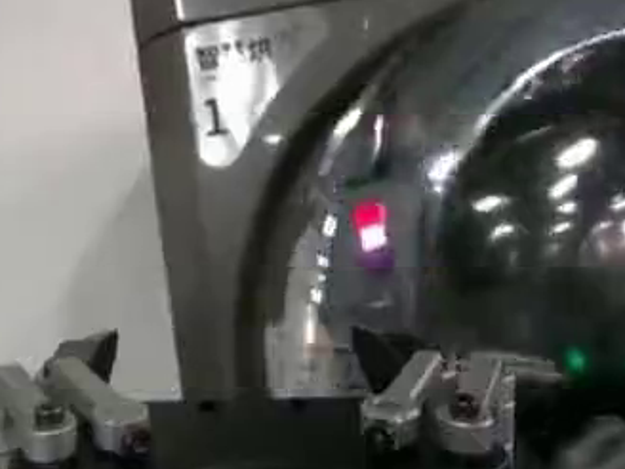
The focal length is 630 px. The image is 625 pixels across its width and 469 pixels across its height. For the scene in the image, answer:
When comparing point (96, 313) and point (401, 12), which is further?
point (96, 313)

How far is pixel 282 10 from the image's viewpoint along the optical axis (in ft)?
1.737

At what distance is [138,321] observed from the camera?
1194 millimetres

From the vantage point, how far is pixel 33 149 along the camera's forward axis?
1.199 metres

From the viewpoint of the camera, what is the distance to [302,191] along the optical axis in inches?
21.23

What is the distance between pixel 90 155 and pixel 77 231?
0.155 meters

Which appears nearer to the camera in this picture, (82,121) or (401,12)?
(401,12)

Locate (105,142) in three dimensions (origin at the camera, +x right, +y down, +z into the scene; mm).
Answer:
(-414, -185, 1208)

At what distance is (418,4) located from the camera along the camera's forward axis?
21.13 inches

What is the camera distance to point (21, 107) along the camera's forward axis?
3.944 feet

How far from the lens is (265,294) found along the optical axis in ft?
1.762

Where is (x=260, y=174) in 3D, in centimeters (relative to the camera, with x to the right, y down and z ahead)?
(-4.5, -5.1, 53.1)

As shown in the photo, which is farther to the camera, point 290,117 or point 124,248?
point 124,248

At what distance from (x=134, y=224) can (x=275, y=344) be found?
747 mm

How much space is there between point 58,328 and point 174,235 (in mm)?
772

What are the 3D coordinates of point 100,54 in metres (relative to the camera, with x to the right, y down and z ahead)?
(-0.432, -0.367, 1.217)

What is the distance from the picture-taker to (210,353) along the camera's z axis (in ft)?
1.738

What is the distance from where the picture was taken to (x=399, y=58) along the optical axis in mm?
536

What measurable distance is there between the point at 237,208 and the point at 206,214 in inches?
1.03

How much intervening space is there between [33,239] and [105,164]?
20.8cm

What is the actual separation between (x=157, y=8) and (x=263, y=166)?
169mm
